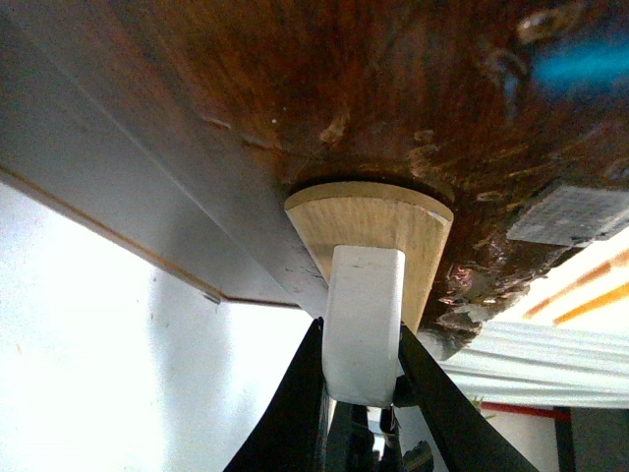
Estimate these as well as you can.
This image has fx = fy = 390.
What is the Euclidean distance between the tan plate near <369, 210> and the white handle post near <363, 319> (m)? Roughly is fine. 0.02m
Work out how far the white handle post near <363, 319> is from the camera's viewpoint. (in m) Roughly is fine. 0.07m
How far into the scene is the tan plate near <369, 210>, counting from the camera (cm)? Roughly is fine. 7cm
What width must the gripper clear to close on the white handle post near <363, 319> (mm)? 14mm
